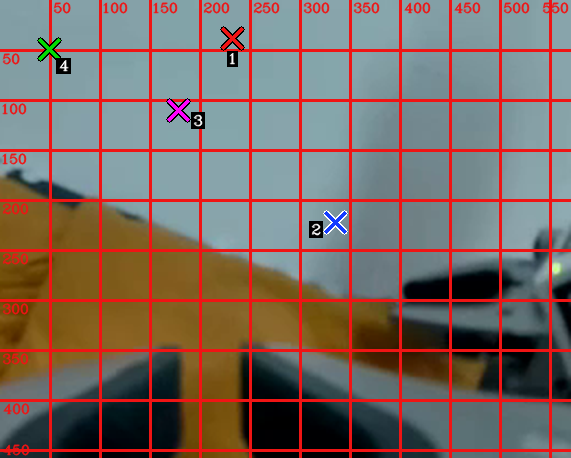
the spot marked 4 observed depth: 429 mm.
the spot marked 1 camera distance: 442 mm.
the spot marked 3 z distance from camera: 472 mm.
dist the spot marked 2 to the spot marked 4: 583 mm.
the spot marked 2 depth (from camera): 525 mm.
